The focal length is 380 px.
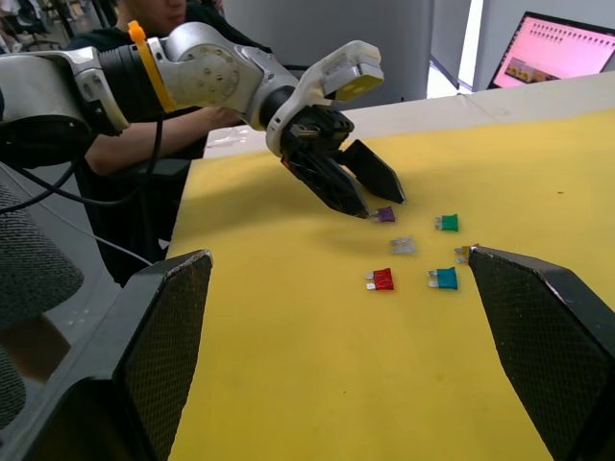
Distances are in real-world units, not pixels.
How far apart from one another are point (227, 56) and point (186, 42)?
3.4 centimetres

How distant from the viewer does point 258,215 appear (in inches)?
13.85

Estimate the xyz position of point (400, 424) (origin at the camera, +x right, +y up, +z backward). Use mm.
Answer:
(46, -103, -191)

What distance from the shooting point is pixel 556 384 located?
0.069m

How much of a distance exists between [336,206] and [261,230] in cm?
6.9

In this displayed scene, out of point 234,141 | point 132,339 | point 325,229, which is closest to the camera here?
point 132,339

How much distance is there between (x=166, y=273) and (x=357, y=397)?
0.536 feet

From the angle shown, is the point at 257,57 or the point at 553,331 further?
the point at 257,57

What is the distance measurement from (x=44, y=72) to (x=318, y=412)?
0.309 m

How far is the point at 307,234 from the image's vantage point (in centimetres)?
32.3

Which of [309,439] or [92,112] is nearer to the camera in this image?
[309,439]

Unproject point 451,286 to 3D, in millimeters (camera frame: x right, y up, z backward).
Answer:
(98, -44, -262)

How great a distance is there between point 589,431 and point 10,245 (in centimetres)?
74.6

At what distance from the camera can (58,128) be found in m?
0.288

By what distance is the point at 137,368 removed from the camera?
2.39 inches

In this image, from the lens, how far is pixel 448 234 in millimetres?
308

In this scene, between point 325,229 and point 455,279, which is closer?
point 455,279

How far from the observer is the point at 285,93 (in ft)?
1.115

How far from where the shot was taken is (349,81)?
29.8 cm

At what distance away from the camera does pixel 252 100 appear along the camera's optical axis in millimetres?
355

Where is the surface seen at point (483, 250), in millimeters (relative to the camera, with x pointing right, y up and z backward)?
(46, -7, -99)

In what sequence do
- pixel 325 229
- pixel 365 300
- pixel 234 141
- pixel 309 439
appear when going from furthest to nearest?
pixel 234 141 > pixel 325 229 > pixel 365 300 > pixel 309 439

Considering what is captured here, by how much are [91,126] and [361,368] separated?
28.7cm
